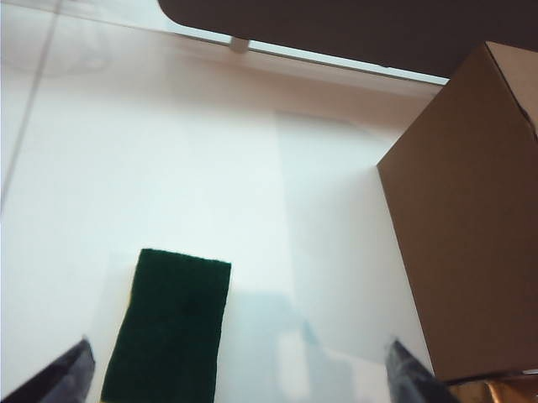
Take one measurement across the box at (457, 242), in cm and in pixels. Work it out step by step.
Actual size ≈ 25.7 cm
Edge pixels: (457, 70), (457, 379)
Size in the image = 379 - 70 = 309 px
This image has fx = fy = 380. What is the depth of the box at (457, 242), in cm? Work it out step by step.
Depth = focal length · actual size / size in the image = 380 · 25.7 / 309 = 31.6 cm
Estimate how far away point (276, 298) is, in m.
0.33
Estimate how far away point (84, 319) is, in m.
0.28
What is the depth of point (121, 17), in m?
0.45
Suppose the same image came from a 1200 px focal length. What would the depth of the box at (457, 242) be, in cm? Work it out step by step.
Depth = focal length · actual size / size in the image = 1200 · 25.7 / 309 = 99.8 cm
